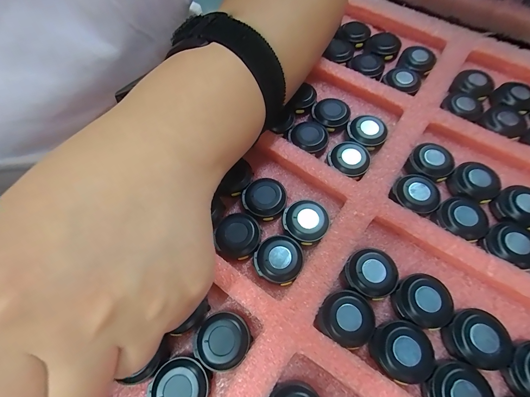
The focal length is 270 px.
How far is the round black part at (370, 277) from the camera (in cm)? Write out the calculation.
Opposite edges: (342, 273), (398, 273)
True size ≈ 3.4 cm
Apparent size = 398 - 342 = 56 px
Distance from the camera = focal length * true size / apparent size = 270 * 3.4 / 56 = 16.4 cm
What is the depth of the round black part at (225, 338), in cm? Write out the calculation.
Opposite edges: (222, 311), (222, 371)
True size ≈ 3.4 cm
Apparent size = 371 - 311 = 60 px
Distance from the camera = focal length * true size / apparent size = 270 * 3.4 / 60 = 15.3 cm
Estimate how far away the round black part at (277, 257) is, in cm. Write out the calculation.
Opposite edges: (281, 235), (281, 285)
True size ≈ 3.2 cm
Apparent size = 285 - 235 = 50 px
Distance from the camera = focal length * true size / apparent size = 270 * 3.2 / 50 = 17.3 cm
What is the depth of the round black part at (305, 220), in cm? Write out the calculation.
Opposite edges: (282, 222), (329, 222)
True size ≈ 3.2 cm
Apparent size = 329 - 282 = 47 px
Distance from the camera = focal length * true size / apparent size = 270 * 3.2 / 47 = 18.4 cm
